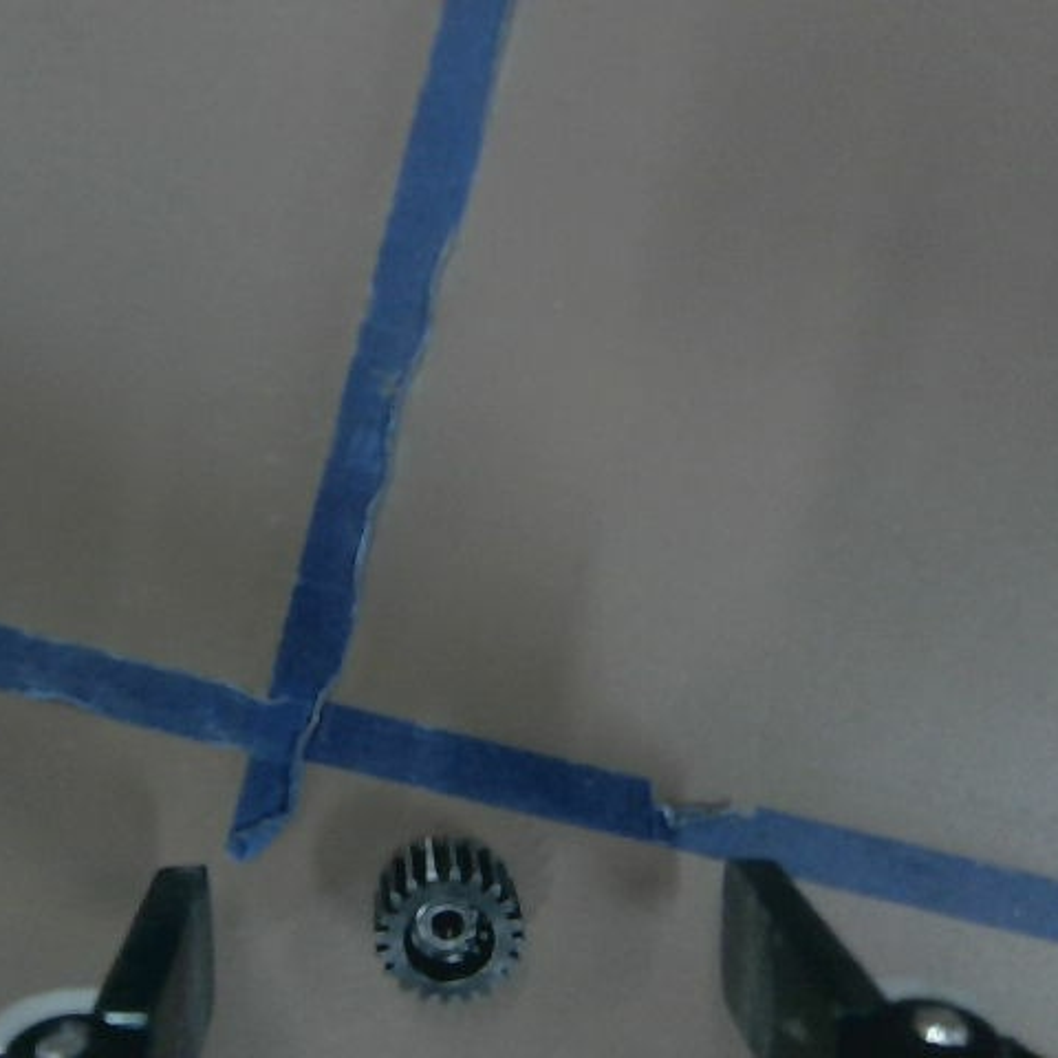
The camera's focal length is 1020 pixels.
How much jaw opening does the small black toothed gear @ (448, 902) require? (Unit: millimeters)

22 millimeters

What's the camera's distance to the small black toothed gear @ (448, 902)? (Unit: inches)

6.0 inches

